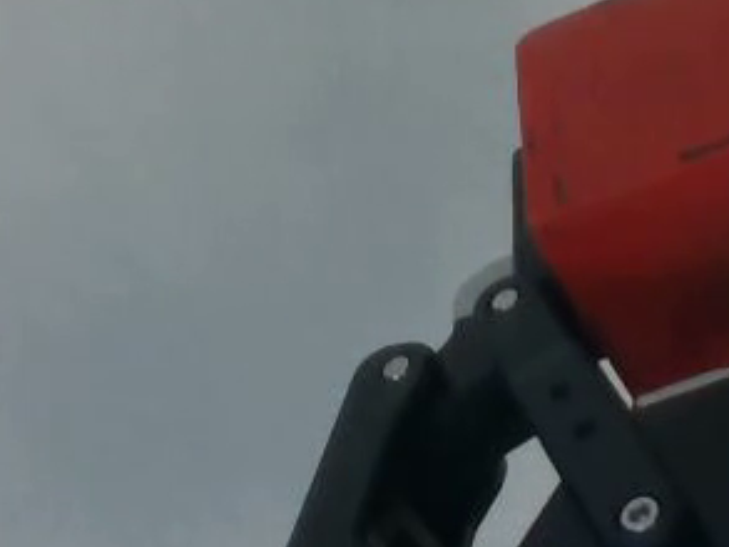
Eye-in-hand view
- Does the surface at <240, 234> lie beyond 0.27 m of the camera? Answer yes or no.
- yes
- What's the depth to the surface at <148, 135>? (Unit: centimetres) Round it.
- 44 cm
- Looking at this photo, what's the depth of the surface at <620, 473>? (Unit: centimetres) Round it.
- 14 cm
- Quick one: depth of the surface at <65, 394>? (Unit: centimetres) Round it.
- 52 cm
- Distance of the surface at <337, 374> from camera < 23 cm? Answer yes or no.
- no
